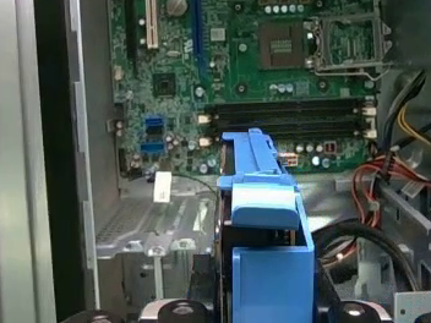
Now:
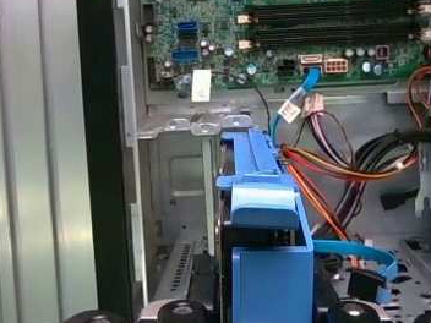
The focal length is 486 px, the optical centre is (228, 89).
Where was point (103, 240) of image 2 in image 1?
out of view
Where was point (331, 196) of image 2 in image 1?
hidden
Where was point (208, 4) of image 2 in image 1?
[174, 101]
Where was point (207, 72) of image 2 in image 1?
[168, 174]
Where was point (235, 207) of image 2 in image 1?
on the gripper
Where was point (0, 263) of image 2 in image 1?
out of view
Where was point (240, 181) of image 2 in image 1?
on the gripper
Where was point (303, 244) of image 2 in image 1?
on the gripper
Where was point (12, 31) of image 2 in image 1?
out of view
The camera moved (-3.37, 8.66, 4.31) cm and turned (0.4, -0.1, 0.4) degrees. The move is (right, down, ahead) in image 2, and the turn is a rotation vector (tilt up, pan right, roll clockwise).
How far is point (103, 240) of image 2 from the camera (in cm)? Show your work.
Match in image 1: out of view, so can't triangulate
Depth: about 26.3 cm
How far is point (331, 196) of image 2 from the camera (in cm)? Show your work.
Match in image 1: hidden, so can't triangulate
Depth: about 42.5 cm
